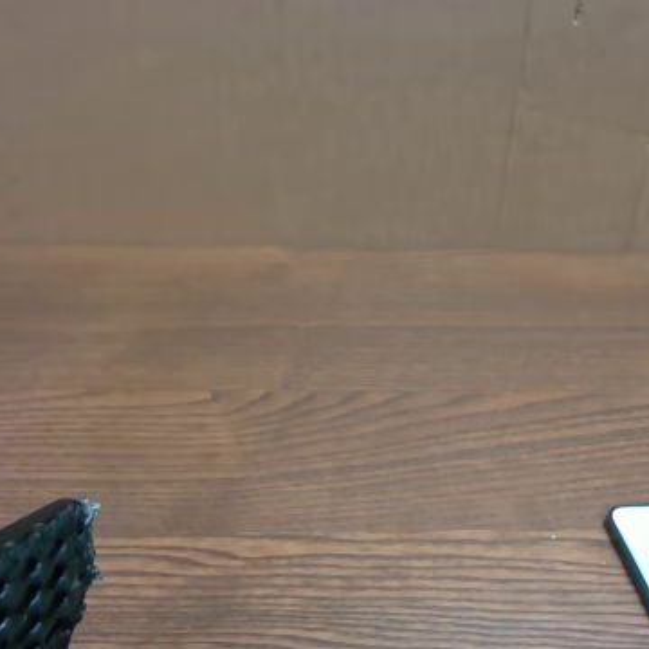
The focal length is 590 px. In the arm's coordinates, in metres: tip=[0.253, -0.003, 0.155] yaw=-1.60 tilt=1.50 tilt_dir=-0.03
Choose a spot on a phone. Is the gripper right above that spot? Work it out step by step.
Phone: pixel (640, 523)
Where the gripper would land: below the picture
Offset right in the picture ≈ 0.147 m
Offset up in the picture ≈ 0.146 m
Picture right, in the arm's axes = (cos(yaw), sin(yaw)) = (cos(-1.60), sin(-1.60)) = (-0.029, -1.000)
Picture up, in the arm's axes = (-sin(yaw), cos(yaw)) = (1.000, -0.029)
Move = offset right × picture right + offset up × picture up = 0.147 × (-0.029, -1.000) + 0.146 × (1.000, -0.029) = (0.142, -0.151) m
New position = tip + move = (0.253, -0.003) + (0.142, -0.151) = (0.395, -0.154) m
Length of the move = √(0.142² + (-0.151)²) = 0.207 m
Lined up (within 0.02 m)? 0.207 ≥ 0.02, so no
